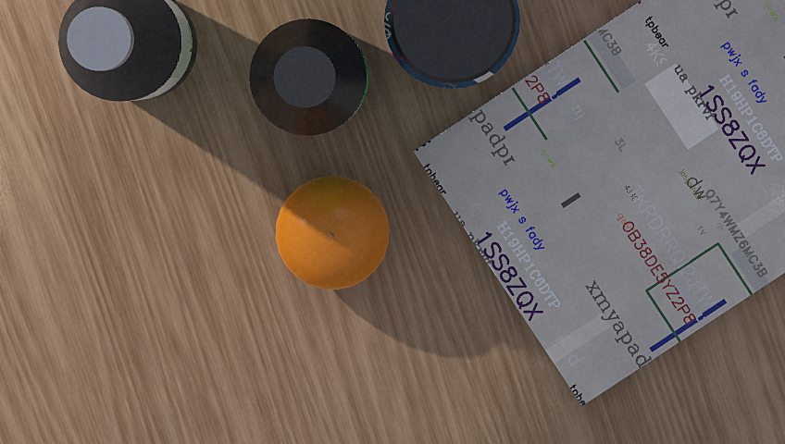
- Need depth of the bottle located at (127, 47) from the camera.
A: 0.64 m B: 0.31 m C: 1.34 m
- C
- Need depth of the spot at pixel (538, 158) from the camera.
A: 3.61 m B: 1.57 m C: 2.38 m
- B
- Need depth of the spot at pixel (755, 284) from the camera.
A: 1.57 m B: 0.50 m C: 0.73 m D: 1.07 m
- A
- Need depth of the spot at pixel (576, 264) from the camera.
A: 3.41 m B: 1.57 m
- B
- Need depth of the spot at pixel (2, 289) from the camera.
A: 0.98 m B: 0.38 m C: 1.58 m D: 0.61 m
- C
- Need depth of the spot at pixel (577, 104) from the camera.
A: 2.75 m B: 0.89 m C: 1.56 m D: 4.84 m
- C
